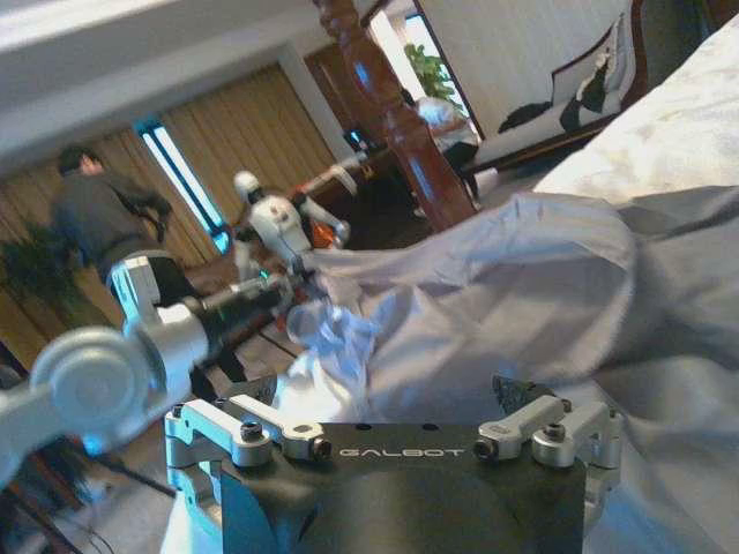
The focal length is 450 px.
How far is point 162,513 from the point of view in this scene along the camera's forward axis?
1.879 m

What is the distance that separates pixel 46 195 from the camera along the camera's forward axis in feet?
13.280

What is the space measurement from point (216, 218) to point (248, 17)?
6.653ft

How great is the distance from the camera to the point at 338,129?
16.273 feet

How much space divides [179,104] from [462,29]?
2.974m

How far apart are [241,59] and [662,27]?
3.618 m

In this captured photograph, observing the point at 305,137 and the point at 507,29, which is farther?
the point at 305,137

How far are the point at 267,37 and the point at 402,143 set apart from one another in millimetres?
4410

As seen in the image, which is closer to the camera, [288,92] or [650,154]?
[650,154]

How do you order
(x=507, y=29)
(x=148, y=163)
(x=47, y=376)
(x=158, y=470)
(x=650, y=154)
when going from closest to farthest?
(x=47, y=376) < (x=650, y=154) < (x=158, y=470) < (x=507, y=29) < (x=148, y=163)

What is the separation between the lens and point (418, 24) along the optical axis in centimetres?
471.7

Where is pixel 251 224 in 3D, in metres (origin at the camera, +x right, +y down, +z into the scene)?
(-0.669, -0.334, 2.686)

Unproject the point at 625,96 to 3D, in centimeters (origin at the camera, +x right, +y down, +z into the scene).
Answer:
(157.4, -111.1, 269.5)

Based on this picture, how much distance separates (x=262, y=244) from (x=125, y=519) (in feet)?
5.155

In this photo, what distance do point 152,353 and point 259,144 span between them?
5.169 metres

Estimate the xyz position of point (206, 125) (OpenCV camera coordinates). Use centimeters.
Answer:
(-173.5, -171.3, 495.4)

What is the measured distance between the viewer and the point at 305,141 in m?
5.516

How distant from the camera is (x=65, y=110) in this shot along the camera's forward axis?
3687 mm

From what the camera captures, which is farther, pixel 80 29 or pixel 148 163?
pixel 148 163

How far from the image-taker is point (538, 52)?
3.669 metres

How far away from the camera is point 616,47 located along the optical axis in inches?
103.94

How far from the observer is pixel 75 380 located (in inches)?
14.91

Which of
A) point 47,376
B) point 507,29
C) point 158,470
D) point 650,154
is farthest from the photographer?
point 507,29
